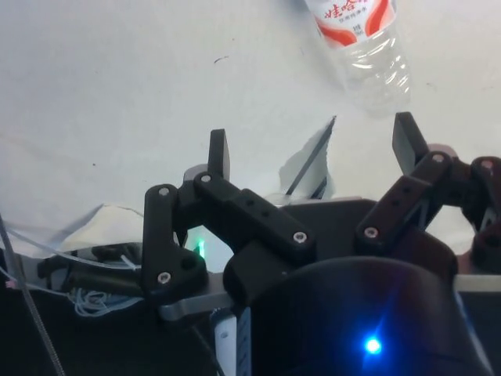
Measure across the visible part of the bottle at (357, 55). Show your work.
Actual size ≈ 5.7 cm
Edges: (333, 60), (401, 47)
Size in pixels = √((401 - 333)² + (60 - 47)²) = 69 px
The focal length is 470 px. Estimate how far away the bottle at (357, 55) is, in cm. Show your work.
Distance from the camera = focal length · actual size / size in pixels = 470 · 5.7 / 69 = 38.8 cm
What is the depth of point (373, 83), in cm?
41.7
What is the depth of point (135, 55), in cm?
44.5
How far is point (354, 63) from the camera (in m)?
0.397
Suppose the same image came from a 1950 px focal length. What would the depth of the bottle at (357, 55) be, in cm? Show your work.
Distance from the camera = focal length · actual size / size in pixels = 1950 · 5.7 / 69 = 161.1 cm
